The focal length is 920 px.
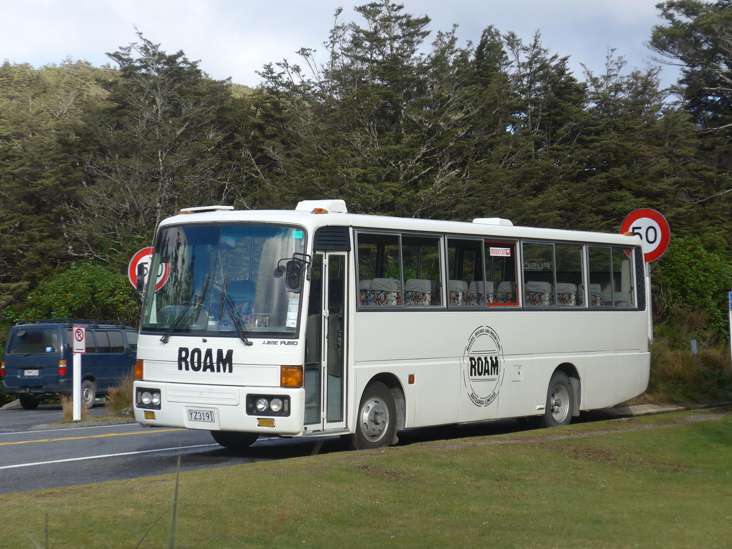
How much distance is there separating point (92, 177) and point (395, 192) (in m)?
19.7

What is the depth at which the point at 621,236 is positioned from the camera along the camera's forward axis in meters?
17.3

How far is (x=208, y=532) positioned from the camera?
6.34 meters

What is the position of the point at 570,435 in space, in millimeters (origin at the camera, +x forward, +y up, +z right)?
(12516, -2185, 2763)

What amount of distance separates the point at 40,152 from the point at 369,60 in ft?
65.7

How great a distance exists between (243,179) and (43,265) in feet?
41.4

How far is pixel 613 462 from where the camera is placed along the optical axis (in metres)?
10.4

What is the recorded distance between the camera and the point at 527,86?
6128 cm

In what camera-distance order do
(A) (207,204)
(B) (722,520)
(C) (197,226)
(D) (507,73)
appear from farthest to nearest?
(D) (507,73) > (A) (207,204) > (C) (197,226) > (B) (722,520)

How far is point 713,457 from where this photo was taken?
1066cm

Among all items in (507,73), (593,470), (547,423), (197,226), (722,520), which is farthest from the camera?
(507,73)

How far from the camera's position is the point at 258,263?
1106cm

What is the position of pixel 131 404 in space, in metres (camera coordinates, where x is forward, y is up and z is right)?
(19.64, -2.75, -4.98)

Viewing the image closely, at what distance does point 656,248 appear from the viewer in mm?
17562

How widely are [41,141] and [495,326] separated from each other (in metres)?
47.1

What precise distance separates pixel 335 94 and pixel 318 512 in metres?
46.2

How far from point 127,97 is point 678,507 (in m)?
49.4

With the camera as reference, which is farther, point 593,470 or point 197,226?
point 197,226

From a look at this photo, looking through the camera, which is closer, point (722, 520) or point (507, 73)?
point (722, 520)

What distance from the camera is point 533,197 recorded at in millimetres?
54875

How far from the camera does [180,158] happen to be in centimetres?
4891

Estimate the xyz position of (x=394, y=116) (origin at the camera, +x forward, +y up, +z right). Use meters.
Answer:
(49.28, 8.44, 1.54)

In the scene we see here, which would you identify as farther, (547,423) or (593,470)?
(547,423)
